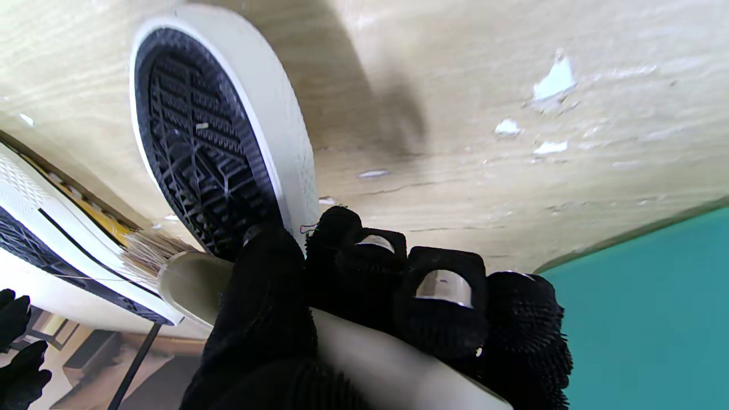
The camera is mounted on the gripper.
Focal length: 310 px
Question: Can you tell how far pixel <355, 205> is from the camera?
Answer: approx. 0.205 m

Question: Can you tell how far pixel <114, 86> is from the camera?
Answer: approx. 0.162 m

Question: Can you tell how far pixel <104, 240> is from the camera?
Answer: approx. 0.248 m

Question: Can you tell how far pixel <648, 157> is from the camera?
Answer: approx. 0.138 m

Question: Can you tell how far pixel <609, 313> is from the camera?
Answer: approx. 0.170 m

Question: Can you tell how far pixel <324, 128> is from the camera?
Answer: approx. 0.160 m

